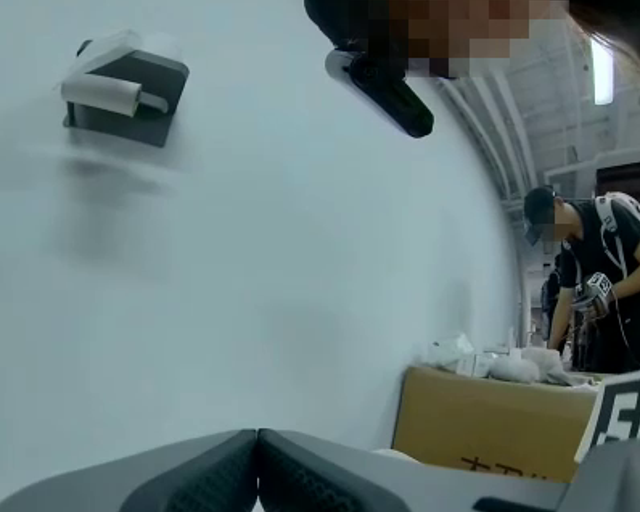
Along the viewing direction, how far away is point [245, 218]?
(A) 8 inches
(B) 17 inches
B
Give the depth of point [82, 272] relative to the camera.
(A) 17 inches
(B) 29 inches
(C) 10 inches
C
How far does point [193, 155] lie from the point of view of this shot?
(A) 55 inches
(B) 16 inches
(C) 29 inches
(D) 8 inches
B
Which has the larger distance to the camera, point [114, 210] or point [214, 454]?
(A) point [114, 210]
(B) point [214, 454]
A
Give me the depth of point [397, 280].
(A) 45 inches
(B) 29 inches
(C) 71 inches
B
